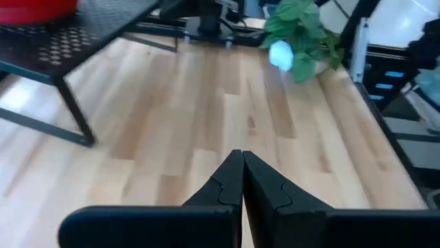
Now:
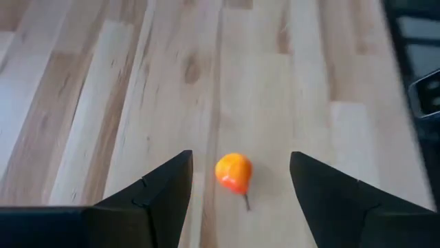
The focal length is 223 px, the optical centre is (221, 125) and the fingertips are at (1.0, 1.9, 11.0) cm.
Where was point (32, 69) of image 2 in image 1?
[149, 189]
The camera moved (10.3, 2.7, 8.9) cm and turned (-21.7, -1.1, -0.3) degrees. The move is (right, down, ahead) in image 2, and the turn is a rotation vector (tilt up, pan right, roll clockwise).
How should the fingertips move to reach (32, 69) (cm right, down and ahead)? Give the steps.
In image 1: (149, 189)
Lens distortion: small
With the camera's turn undone = (149, 189) rotated by (21.7, 1.1, 0.3) degrees = (156, 102)
Shift in x = 156 - 32 = 124 px
Pixels from centre = 156 - 221 = -65 px
Depth = (focal length × move right - pixels from centre × move ahead) / shift = (223 × 10.3 - (-65) × 8.9) / 124 = (2296.9 - (-578.5)) / 124 = 2875.4 / 124 = 23.2 cm
Right of the camera ≈ -19.9 cm
Down from the camera ≈ -6.0 cm
From the fingertips = (right, down, depth) - fingertips = (-19.9, -6.0, 23.2) - (1.0, 1.9, 11.0) = (-20.9, -7.9, 12.2) cm
If I closed now, would that point be between the fingertips? no
